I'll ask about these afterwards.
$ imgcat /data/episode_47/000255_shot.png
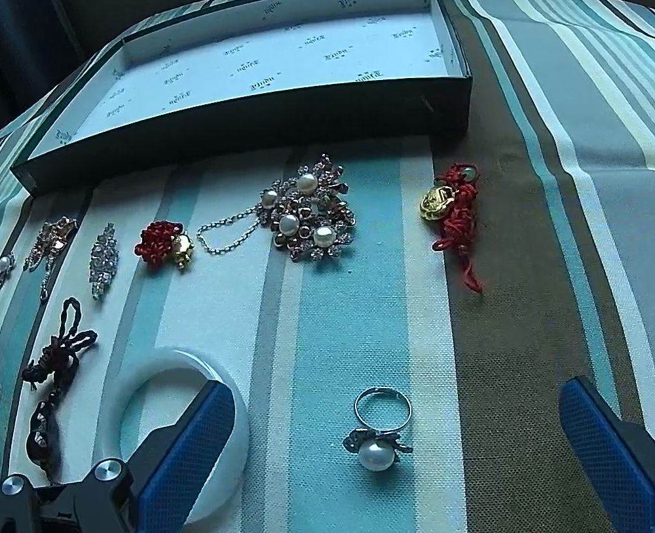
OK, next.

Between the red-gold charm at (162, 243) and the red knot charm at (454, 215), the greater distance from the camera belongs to the red-gold charm.
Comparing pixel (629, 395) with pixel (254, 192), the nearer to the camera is pixel (629, 395).
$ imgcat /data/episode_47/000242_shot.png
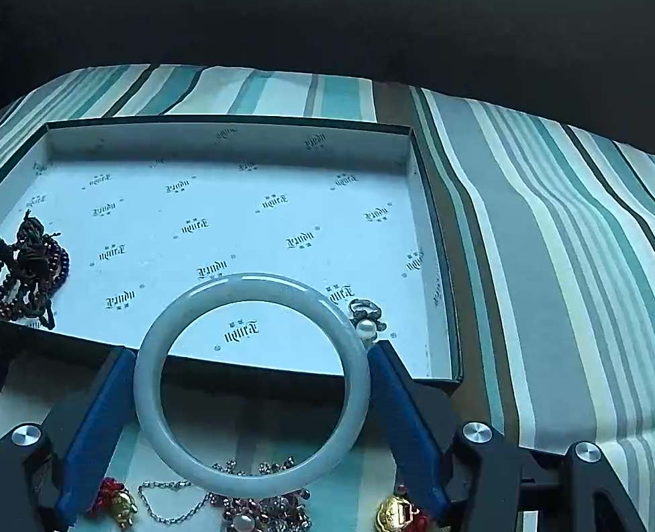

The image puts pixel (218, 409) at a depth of 7.5 inches.
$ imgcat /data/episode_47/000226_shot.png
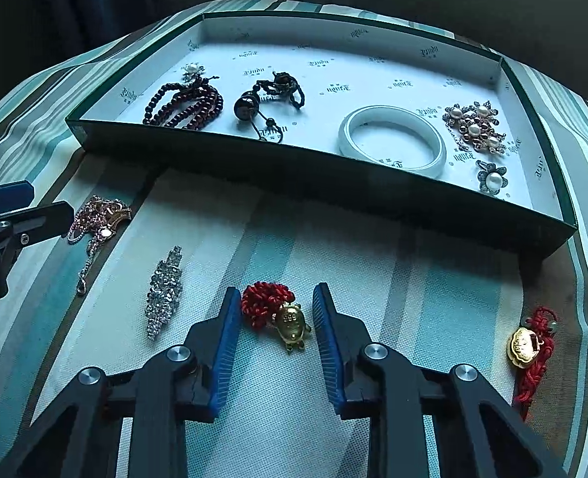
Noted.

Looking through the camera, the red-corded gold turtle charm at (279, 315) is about 4.8 inches away.
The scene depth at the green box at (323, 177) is 5.5 inches.
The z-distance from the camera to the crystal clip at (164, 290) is 5.0 inches.
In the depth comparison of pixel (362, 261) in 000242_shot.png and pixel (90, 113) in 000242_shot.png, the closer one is pixel (362, 261) in 000242_shot.png.
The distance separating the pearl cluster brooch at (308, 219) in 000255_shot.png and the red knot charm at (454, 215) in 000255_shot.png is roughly 2.5 inches.
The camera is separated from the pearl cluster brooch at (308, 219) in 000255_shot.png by 6.8 inches.
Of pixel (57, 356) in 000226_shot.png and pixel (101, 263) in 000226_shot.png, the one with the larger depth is pixel (101, 263) in 000226_shot.png.
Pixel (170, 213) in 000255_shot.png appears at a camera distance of 8.3 inches.
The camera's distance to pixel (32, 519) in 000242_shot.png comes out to 1.8 inches.
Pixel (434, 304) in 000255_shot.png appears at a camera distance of 5.8 inches.
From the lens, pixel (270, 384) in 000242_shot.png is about 7.0 inches away.
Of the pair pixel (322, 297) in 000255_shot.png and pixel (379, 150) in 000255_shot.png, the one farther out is pixel (379, 150) in 000255_shot.png.
